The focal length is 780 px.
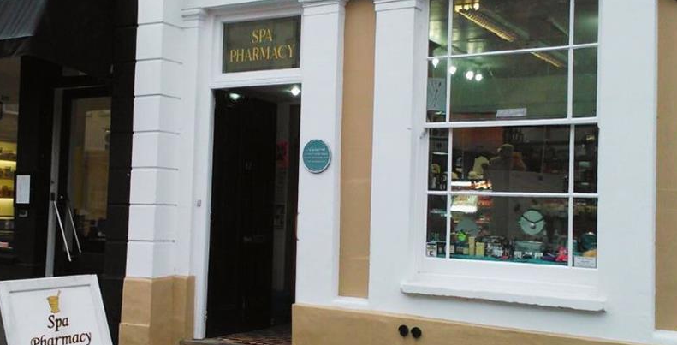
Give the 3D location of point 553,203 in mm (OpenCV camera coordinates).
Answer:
(1789, 256, 6445)

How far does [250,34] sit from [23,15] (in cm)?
224

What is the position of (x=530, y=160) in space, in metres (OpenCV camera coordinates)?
(1.62, -0.10, 6.55)

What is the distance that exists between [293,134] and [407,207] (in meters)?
3.16

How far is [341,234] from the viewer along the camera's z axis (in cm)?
736

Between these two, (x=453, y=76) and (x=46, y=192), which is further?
(x=46, y=192)

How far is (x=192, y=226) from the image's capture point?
8.13 meters

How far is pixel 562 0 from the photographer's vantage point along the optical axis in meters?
6.54

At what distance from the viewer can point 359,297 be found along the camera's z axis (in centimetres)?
723

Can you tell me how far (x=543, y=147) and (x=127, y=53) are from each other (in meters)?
4.45

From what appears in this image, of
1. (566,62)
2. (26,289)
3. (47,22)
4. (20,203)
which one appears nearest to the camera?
(26,289)

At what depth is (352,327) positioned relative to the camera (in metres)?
7.06

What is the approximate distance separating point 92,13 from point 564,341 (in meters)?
5.62

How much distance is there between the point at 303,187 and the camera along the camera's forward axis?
7490 millimetres

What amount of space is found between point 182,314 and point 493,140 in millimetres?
3670

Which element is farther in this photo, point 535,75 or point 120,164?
point 120,164

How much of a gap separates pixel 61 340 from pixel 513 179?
379 centimetres

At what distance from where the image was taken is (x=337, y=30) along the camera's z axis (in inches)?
290

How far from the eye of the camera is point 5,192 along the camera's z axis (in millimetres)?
10057

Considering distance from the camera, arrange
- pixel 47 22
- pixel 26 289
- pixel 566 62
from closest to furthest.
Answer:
pixel 26 289, pixel 566 62, pixel 47 22

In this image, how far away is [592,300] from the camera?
6.02 metres

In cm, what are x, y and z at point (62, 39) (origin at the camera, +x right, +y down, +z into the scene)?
(-275, -132, 774)
